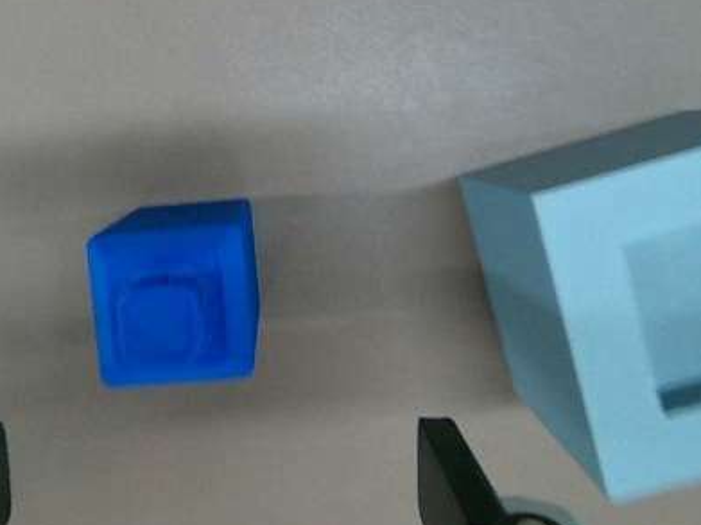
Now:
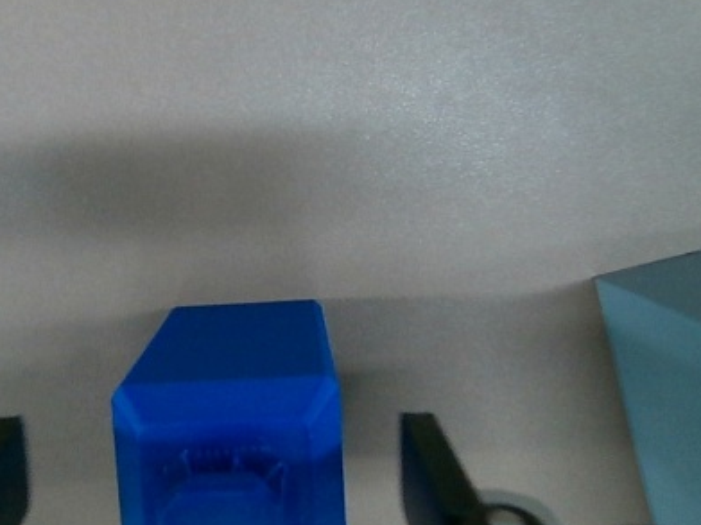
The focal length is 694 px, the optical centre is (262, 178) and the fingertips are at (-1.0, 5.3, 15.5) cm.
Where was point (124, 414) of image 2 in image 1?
[95, 253]
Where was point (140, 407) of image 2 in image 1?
[105, 248]
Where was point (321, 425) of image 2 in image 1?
[228, 254]
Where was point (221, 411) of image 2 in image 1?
[161, 251]
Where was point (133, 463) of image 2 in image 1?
[102, 284]
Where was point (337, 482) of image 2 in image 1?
[249, 304]
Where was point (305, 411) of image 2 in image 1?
[218, 247]
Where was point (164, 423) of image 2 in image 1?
[121, 257]
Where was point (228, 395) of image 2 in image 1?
[166, 241]
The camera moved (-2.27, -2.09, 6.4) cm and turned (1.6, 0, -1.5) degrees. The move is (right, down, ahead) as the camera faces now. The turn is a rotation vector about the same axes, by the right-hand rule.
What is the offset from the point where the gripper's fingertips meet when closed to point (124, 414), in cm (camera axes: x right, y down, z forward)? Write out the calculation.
Same point in image 1: (95, 253)
Lens distortion: small
With the camera's turn undone = (95, 253) rotated by (-1.6, 0, 1.5) degrees = (92, 268)
Parallax in y = 268 - 414 = -146 px
Pixels from centre = 268 - 178 = 90 px
Depth = (focal length * move down - pixels from centre * move ahead) / parallax = (694 * (-2.09) - 90 * 6.4) / (-146) = (-1450.46 - 576) / (-146) = -2026.46 / (-146) = 13.9 cm
Right of the camera = (x - centre x) * depth / focal length = (124 - 262) * 13.9 / 694 = -2.8 cm
Down from the camera = (y - centre y) * depth / focal length = (414 - 178) * 13.9 / 694 = 4.7 cm
Offset = (right, down, depth) - fingertips = (-2.8, 4.7, 13.9) - (-1.0, 5.3, 15.5) = (-1.8, -0.6, -1.6) cm
Between the fingers? yes
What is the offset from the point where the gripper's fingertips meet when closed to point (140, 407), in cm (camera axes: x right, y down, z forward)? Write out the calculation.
Same point in image 1: (105, 248)
Lens distortion: small
With the camera's turn undone = (105, 248) rotated by (-1.6, 0, 1.5) degrees = (102, 263)
Parallax in y = 263 - 407 = -144 px
Pixels from centre = 263 - 178 = 85 px
Depth = (focal length * move down - pixels from centre * move ahead) / parallax = (694 * (-2.09) - 85 * 6.4) / (-144) = (-1450.46 - 544) / (-144) = -1994.46 / (-144) = 13.9 cm
Right of the camera = (x - centre x) * depth / focal length = (140 - 262) * 13.9 / 694 = -2.4 cm
Down from the camera = (y - centre y) * depth / focal length = (407 - 178) * 13.9 / 694 = 4.6 cm
Offset = (right, down, depth) - fingertips = (-2.4, 4.6, 13.9) - (-1.0, 5.3, 15.5) = (-1.4, -0.7, -1.6) cm
Between the fingers? yes
